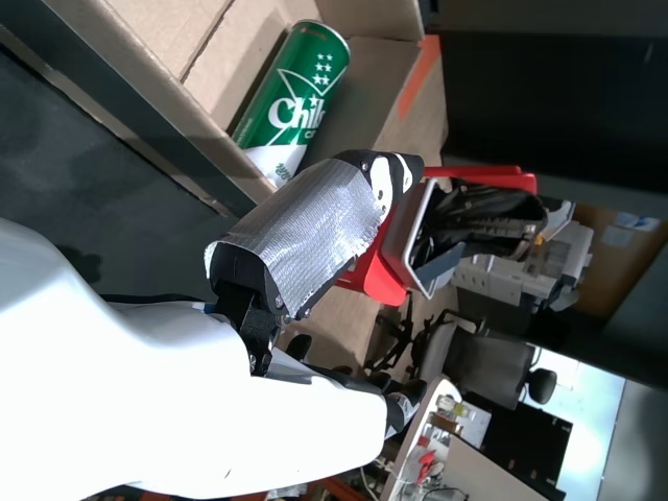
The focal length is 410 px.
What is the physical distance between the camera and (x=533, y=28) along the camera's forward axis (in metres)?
1.86

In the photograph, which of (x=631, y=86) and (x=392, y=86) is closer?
(x=392, y=86)

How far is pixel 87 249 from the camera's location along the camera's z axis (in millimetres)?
234

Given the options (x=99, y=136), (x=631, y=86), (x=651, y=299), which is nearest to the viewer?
(x=99, y=136)

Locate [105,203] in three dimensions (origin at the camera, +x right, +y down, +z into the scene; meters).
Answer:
(-0.133, -0.029, 0.236)

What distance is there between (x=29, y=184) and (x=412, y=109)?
233.0 cm

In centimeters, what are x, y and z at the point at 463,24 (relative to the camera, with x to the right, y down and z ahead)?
(63.8, -114.1, 204.3)

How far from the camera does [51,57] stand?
0.17 metres

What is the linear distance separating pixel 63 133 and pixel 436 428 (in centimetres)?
136.2

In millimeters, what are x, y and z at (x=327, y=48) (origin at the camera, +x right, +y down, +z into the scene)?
(-7, -143, 287)

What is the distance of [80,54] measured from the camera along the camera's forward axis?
6.13 inches

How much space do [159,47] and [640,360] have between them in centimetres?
527.1

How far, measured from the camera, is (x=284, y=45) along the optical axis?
0.29 metres

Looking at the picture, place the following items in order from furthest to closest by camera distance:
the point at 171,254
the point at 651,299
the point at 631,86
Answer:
the point at 651,299 > the point at 631,86 > the point at 171,254

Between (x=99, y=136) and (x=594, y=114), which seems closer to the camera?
(x=99, y=136)

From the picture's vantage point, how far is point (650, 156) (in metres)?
2.28

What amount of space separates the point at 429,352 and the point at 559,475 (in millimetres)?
2923

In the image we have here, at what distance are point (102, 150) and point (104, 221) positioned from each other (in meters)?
0.04

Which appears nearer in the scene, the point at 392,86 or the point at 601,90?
the point at 392,86

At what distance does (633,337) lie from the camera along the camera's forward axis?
4173mm

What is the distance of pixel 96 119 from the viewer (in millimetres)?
216

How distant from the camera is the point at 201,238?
1.010 ft

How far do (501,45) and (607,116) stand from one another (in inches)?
27.45
